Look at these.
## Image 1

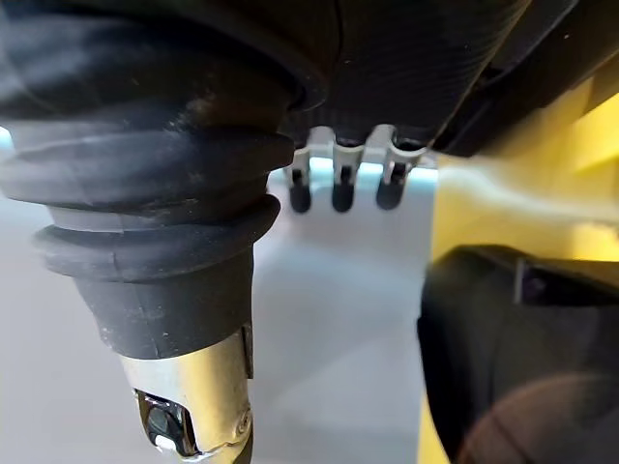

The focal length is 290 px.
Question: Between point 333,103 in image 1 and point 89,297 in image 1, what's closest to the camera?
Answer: point 89,297 in image 1

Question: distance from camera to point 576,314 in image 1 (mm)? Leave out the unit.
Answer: 93

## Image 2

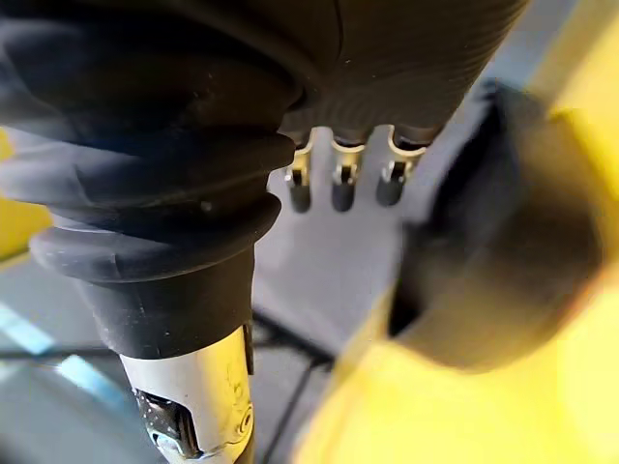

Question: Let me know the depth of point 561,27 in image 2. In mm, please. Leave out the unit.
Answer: 222

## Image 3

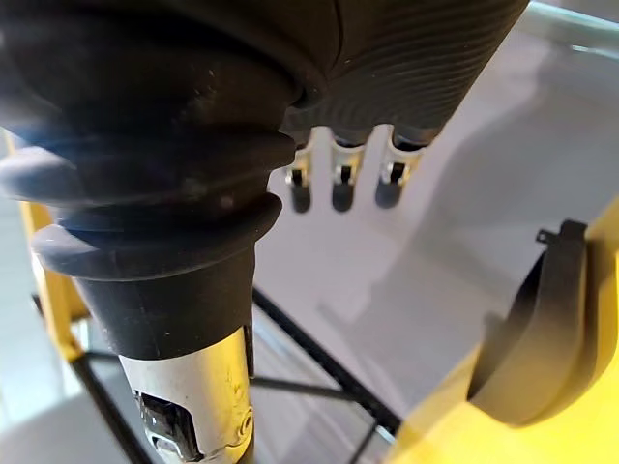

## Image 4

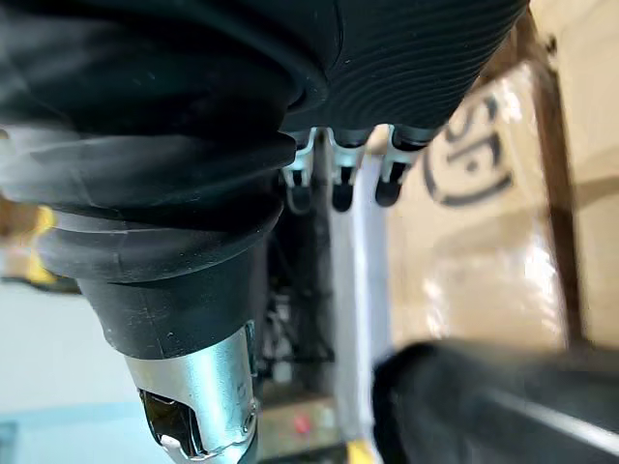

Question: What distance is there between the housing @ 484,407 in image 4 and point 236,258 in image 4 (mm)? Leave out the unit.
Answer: 123

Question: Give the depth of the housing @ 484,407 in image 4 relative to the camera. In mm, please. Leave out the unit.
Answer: 119

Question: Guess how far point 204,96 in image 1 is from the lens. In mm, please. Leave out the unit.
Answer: 45

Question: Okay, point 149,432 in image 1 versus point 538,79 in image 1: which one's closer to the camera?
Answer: point 149,432 in image 1

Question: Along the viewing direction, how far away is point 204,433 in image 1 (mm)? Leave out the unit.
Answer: 81

